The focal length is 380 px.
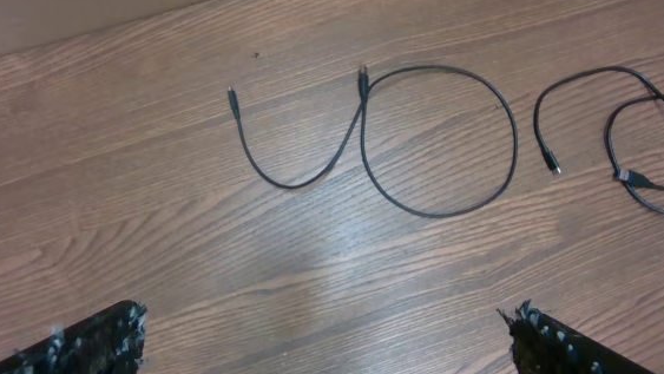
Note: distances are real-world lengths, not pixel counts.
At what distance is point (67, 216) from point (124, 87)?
0.569 ft

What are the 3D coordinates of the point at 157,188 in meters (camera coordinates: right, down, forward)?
(-0.213, 0.001, 0.467)

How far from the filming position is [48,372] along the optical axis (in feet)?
0.210

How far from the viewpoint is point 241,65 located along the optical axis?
50.2 cm

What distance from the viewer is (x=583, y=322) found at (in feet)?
1.479

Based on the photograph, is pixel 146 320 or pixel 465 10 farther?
pixel 465 10

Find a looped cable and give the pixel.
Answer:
[428, 214]

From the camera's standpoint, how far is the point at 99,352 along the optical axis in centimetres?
7.6

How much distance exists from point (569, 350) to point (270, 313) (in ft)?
1.319

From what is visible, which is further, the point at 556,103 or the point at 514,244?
the point at 556,103

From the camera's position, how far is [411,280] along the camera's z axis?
0.454m

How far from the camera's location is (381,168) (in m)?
0.480

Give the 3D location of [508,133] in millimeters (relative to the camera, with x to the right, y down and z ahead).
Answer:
(229, -69, 494)

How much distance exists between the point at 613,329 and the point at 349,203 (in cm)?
35.1

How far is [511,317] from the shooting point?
0.449 meters

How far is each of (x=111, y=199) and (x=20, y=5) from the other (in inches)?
9.49

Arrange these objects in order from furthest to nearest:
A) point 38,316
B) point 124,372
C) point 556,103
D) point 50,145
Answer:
point 556,103 > point 50,145 > point 38,316 > point 124,372

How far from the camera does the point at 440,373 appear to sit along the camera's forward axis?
17.13 inches
